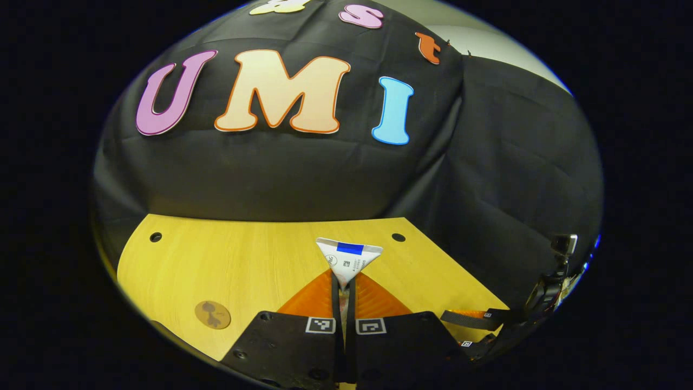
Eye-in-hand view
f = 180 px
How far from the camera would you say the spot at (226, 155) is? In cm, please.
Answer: About 38.5 centimetres.
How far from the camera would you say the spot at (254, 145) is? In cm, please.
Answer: About 41.1 centimetres.
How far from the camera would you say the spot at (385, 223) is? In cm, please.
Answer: About 66.0 centimetres.
